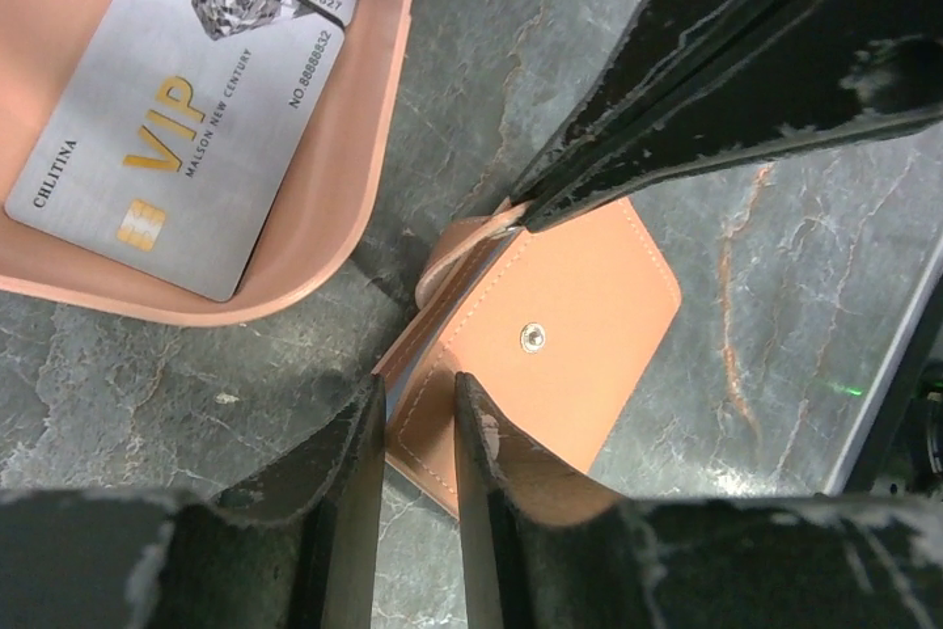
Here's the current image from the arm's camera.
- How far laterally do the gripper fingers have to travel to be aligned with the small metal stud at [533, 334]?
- Right 3.3 centimeters.
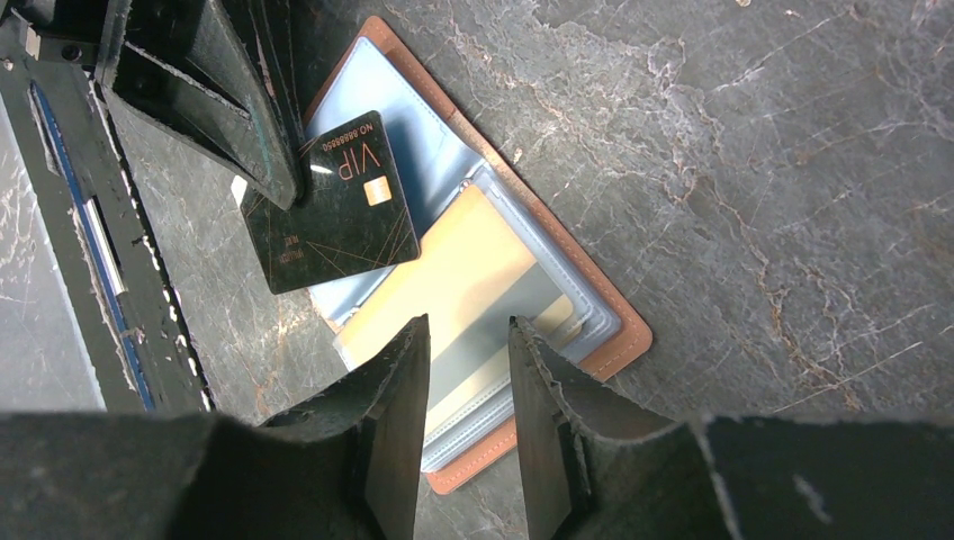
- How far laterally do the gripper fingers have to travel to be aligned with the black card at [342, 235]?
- Left 4.9 centimeters.
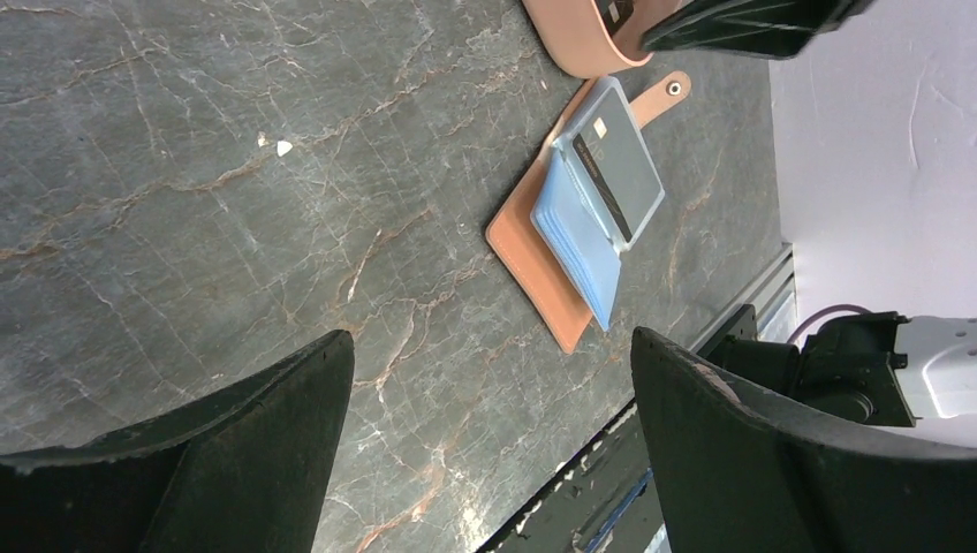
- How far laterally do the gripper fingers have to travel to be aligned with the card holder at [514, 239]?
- Right 1.2 centimeters.
